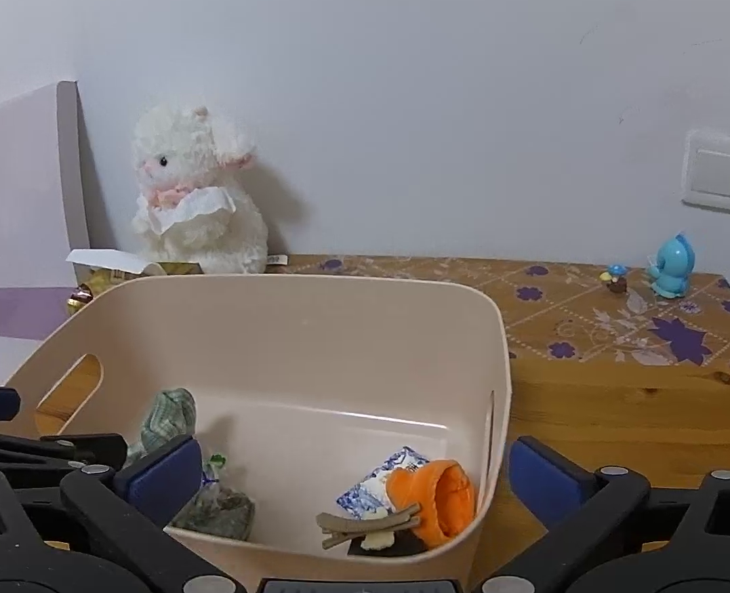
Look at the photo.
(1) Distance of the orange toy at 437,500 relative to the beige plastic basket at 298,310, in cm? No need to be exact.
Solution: 16 cm
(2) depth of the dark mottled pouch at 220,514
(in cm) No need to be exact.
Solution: 27 cm
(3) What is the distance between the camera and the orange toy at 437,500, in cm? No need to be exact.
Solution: 26 cm
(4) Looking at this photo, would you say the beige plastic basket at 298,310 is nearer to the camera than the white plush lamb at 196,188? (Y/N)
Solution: Y
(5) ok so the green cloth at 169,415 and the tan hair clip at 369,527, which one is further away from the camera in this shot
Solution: the green cloth
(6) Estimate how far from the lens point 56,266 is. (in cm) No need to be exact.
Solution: 62 cm
